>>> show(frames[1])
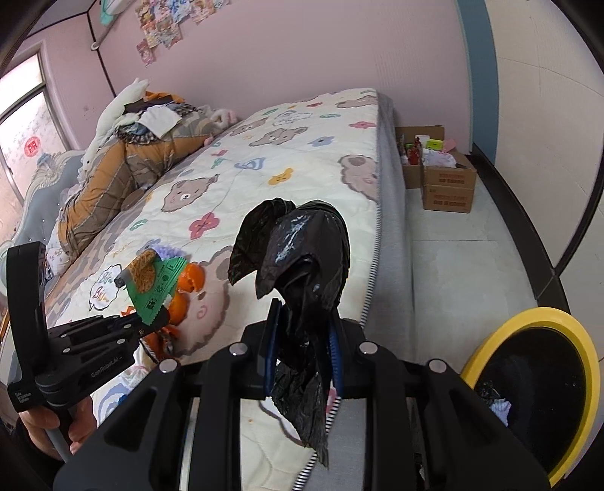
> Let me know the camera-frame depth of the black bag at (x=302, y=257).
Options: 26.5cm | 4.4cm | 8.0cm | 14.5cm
8.0cm
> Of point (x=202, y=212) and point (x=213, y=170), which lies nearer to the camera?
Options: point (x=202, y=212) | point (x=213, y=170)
point (x=202, y=212)
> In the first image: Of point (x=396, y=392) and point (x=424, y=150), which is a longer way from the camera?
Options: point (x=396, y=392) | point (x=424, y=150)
point (x=424, y=150)
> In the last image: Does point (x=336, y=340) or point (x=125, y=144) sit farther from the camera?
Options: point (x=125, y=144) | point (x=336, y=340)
point (x=125, y=144)
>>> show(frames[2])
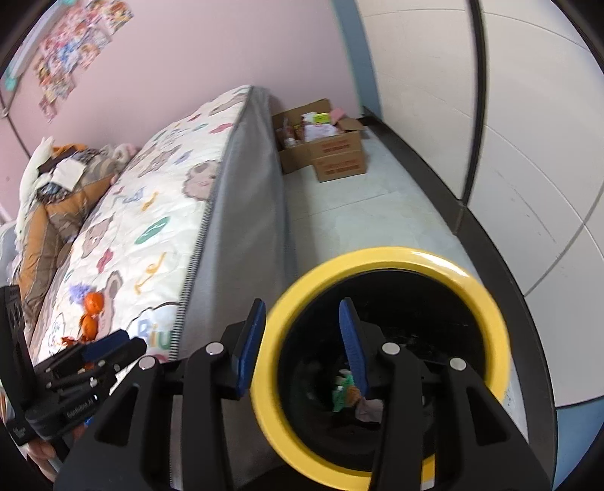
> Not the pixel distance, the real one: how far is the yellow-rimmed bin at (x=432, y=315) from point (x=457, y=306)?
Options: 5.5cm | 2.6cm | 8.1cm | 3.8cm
5.5cm
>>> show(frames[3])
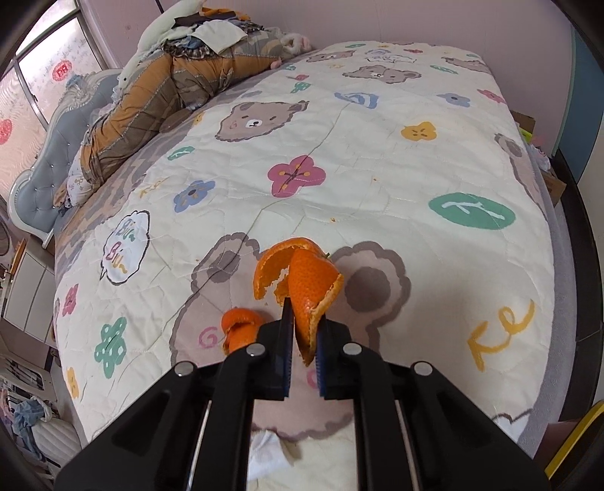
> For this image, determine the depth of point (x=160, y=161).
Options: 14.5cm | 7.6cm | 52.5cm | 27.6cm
52.5cm
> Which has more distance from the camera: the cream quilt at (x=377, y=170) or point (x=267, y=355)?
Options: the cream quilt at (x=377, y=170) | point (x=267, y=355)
the cream quilt at (x=377, y=170)
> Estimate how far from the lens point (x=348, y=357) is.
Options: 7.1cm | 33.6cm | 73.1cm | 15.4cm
7.1cm
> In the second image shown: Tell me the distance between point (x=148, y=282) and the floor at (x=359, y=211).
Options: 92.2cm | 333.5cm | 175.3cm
92.2cm
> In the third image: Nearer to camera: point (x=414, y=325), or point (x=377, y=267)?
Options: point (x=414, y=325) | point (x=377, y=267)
point (x=414, y=325)
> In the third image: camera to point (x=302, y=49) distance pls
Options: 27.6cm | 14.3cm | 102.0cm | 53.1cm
102.0cm
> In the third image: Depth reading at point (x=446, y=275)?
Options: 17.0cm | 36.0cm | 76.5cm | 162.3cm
17.0cm
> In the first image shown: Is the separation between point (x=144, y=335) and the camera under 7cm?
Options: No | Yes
No
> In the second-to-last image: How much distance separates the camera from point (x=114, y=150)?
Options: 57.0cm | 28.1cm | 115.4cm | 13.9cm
115.4cm
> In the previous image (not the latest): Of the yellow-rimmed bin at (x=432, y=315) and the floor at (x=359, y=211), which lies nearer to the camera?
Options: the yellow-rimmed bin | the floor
the yellow-rimmed bin
